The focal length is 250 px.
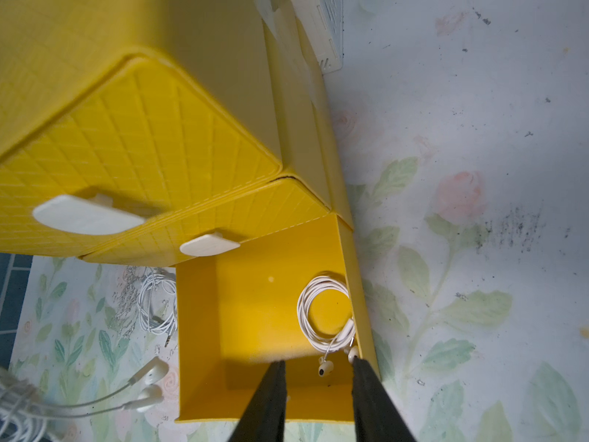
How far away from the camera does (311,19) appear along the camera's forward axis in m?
0.261

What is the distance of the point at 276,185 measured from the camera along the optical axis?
131 mm

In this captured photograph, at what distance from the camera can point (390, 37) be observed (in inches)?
11.55

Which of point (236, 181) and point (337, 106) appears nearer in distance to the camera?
point (236, 181)

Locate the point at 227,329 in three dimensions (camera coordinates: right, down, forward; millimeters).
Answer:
(-80, 122, 302)

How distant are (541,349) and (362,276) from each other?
14.7cm

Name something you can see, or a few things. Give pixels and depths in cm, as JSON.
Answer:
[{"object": "coiled earphones", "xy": [324, 310], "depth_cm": 25.5}]

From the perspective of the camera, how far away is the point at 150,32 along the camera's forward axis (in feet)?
0.227

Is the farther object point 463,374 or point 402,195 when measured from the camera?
point 402,195

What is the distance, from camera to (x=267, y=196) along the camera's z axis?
143 millimetres

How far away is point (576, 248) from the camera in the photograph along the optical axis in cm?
17.8

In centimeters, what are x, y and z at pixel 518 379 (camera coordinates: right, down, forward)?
(17.5, 11.6, 17.7)

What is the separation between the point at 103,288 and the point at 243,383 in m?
0.319

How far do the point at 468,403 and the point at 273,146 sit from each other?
23.9 cm

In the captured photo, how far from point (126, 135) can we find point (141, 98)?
0.019 meters

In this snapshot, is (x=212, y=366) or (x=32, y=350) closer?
(x=212, y=366)

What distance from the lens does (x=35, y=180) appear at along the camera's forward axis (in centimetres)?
10.4

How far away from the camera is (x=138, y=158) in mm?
101
